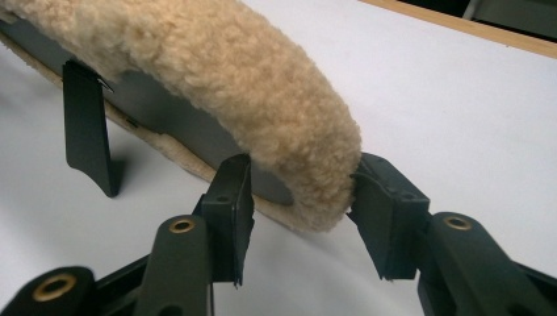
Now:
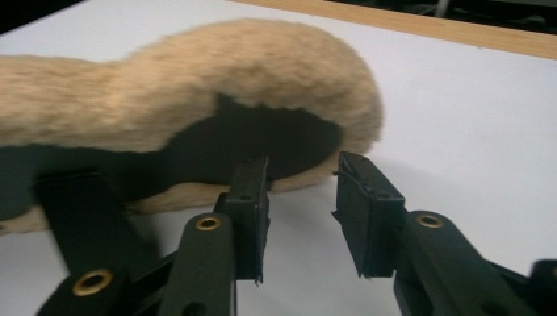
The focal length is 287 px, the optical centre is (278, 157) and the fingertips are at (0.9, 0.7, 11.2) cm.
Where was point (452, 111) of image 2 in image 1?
[478, 91]
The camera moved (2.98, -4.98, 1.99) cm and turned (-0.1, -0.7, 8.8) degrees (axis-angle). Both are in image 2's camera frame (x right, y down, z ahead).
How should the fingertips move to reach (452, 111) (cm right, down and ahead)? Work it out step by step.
In image 1: (478, 91)
Lens distortion: small
Corrected for the turn = (478, 91) rotated by (0.1, 0.7, -8.8) degrees = (471, 60)
Shift in y = 60 − 111 = -51 px
Pixels from centre = 60 − 157 = -97 px
Depth = (focal length × move down − pixels from centre × move ahead) ÷ shift = (287 × (-4.98) − (-97) × 1.99) ÷ (-51) = (-1429.26 − (-193.03)) ÷ (-51) = -1236.23 ÷ (-51) = 24.2 cm
Right of the camera ≈ 14.8 cm
Down from the camera ≈ -4.0 cm
From the fingertips = (right, down, depth) − fingertips = (14.8, -4.0, 24.2) − (0.9, 0.7, 11.2) = (13.9, -4.7, 13.0) cm
Would closing now pinch that exact spot? no
